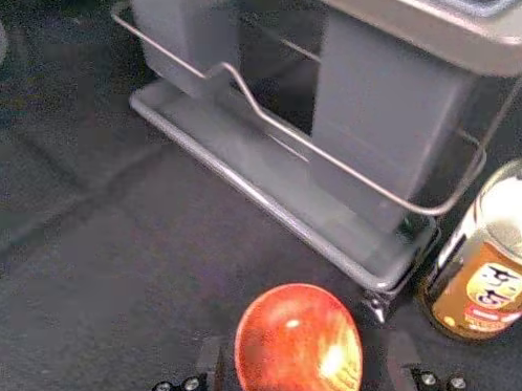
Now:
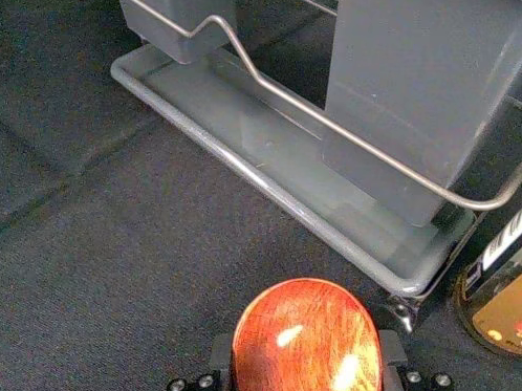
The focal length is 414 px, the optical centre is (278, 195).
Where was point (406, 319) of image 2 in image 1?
[379, 311]
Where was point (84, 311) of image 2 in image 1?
[108, 304]
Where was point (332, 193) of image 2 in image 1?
[319, 207]
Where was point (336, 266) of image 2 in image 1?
[323, 270]
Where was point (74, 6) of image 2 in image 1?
[95, 44]
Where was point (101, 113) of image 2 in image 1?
[119, 138]
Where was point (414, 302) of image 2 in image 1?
[386, 297]
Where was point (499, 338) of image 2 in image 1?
[452, 323]
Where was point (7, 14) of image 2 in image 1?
[36, 50]
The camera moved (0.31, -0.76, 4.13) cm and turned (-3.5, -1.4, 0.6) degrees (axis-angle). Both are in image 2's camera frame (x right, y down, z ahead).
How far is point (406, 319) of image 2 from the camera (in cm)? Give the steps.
Same point in image 1: (379, 311)
Lens distortion: small
With the camera's turn undone = (379, 311) rotated by (3.5, 1.4, -0.6) degrees = (389, 284)
Disparity in y = 284 − 319 = -35 px
Pixels from centre = 284 − 195 = 89 px
Depth = (focal length × move down − pixels from centre × move ahead) / disparity = (414 × (-0.76) − 89 × 4.13) / (-35) = (-314.64 − 367.57) / (-35) = -682.21 / (-35) = 19.5 cm
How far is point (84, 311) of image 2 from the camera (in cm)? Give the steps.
Same point in image 1: (108, 304)
Lens distortion: small
With the camera's turn undone = (108, 304) rotated by (3.5, 1.4, -0.6) degrees = (123, 278)
Disparity in x = 123 − 84 = 39 px
Pixels from centre = 123 − 278 = -155 px
Depth = (focal length × move right − pixels from centre × move ahead) / disparity = (414 × 0.31 − (-155) × 4.13) / 39 = (128.34 − (-640.15)) / 39 = 768.49 / 39 = 19.7 cm
